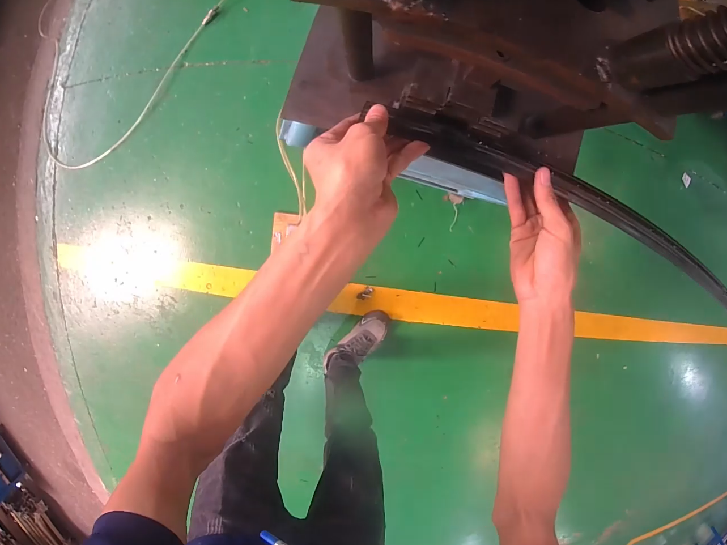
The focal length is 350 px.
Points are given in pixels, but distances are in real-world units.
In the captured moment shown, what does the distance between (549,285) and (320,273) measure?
0.20 meters

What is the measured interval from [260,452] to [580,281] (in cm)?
112.0

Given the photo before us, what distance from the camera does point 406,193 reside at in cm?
99.6

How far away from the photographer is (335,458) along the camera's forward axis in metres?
0.62

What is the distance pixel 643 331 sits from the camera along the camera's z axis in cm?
105.0

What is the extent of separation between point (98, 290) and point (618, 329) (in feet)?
6.58

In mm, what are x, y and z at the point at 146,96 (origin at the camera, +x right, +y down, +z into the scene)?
(-748, -598, 906)

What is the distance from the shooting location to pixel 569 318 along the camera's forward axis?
280 millimetres

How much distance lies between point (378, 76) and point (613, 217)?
0.29 metres

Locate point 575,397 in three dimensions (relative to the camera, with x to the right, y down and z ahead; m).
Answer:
(0.895, 0.532, 1.212)

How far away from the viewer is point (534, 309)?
295 millimetres

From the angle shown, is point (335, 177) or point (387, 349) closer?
point (335, 177)

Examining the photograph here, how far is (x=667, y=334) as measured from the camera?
1031mm

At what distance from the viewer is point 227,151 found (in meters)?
0.98

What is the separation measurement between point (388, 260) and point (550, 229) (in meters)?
0.81

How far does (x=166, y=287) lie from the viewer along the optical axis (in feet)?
3.58

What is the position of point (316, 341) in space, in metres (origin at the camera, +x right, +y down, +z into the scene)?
(-0.156, 0.228, 1.133)

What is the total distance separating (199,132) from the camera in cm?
96.1

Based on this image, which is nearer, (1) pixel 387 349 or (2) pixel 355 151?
(2) pixel 355 151

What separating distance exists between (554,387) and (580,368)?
1148 mm
